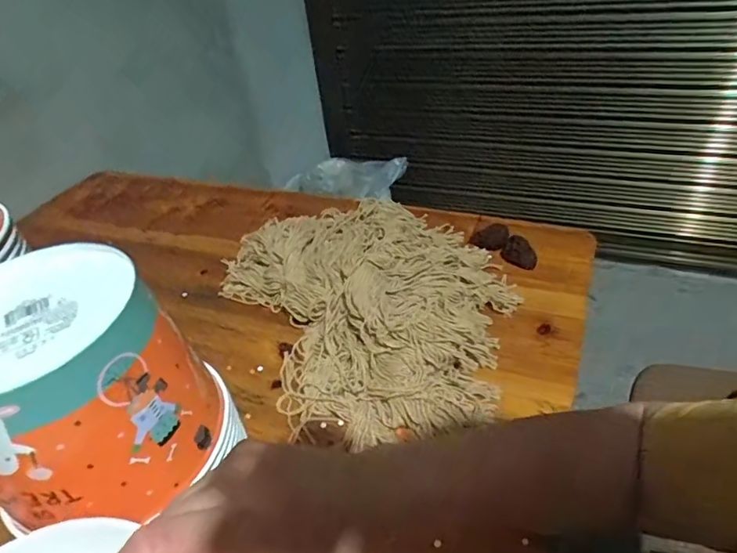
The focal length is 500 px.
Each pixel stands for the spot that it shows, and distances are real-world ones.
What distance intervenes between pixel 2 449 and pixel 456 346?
0.337m

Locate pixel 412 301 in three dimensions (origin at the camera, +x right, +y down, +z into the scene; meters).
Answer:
(0.042, 0.024, 0.480)

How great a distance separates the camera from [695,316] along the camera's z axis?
1321 millimetres

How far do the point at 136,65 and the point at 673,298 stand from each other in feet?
5.124

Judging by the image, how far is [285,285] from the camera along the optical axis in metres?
0.566

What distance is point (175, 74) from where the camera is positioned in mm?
1315

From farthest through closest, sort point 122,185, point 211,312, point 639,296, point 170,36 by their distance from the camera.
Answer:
1. point 639,296
2. point 170,36
3. point 122,185
4. point 211,312

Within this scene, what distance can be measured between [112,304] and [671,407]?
357 millimetres

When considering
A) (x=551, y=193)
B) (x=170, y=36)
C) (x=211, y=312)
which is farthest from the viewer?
(x=170, y=36)

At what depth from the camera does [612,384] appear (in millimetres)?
1278

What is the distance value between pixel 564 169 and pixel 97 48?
4.377 feet

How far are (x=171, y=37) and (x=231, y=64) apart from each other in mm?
159

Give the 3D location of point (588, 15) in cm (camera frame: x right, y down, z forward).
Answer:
(8.7, -10.3, 19.8)

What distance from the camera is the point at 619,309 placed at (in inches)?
53.10

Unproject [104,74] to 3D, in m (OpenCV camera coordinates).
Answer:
(-0.717, -0.548, 1.360)

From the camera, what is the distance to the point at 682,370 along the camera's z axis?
801mm

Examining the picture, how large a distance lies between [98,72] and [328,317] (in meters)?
1.250

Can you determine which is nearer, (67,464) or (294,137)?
(67,464)

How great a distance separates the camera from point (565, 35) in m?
0.229

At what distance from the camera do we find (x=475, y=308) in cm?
52.5

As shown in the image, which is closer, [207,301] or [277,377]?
[277,377]

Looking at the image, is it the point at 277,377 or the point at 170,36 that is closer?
the point at 277,377

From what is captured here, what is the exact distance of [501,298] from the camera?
53.5cm
